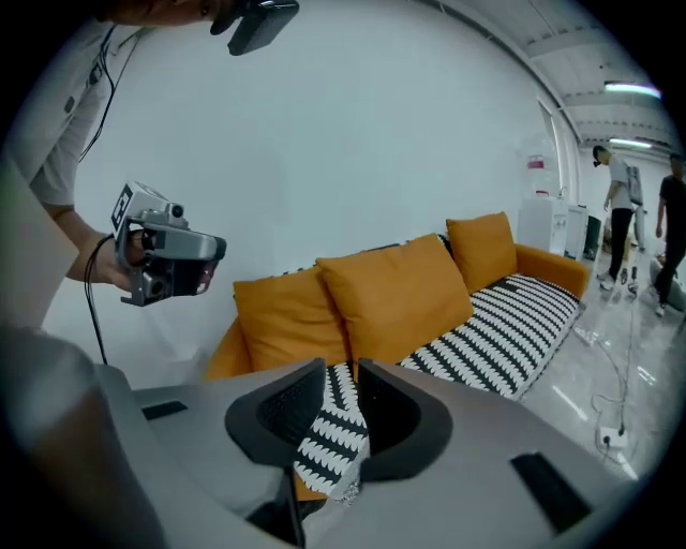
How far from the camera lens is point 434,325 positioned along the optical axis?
50.5cm

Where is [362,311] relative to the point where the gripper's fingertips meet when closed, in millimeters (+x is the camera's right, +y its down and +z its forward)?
(59, 51, 343)

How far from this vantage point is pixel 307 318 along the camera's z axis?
547 mm

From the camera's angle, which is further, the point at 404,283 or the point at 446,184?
the point at 446,184

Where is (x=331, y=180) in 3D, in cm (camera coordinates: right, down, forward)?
(-5.8, -43.6, 68.9)

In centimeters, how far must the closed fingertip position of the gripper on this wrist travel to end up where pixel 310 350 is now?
48.3

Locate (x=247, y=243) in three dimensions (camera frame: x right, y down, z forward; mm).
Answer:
(-465, -147, 701)

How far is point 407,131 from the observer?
66.2 centimetres

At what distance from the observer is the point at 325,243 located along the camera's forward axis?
776 millimetres

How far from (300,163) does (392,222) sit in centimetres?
53.3

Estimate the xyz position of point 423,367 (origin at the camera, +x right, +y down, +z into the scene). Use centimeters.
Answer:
(25.7, 29.9, 45.1)

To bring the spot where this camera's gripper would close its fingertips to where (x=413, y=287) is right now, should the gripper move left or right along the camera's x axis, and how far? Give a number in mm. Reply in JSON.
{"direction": "right", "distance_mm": 234}

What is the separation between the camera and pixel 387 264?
53.2 cm

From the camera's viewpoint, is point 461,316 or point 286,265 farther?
point 286,265

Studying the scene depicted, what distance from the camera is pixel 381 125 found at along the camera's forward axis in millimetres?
635

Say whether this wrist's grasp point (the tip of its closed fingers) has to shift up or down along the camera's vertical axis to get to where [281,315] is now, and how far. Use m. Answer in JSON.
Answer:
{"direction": "down", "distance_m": 0.091}

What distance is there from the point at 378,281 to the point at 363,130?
73.7cm

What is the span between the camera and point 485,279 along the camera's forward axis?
2.434 ft

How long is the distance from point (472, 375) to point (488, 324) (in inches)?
10.81

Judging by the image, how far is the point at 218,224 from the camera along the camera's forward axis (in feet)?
2.115

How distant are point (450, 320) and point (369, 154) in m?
0.813

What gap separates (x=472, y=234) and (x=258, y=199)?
42.52 inches

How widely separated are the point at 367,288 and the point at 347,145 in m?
0.678

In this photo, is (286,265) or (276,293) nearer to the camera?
(276,293)

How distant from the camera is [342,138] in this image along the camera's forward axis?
24.86 inches
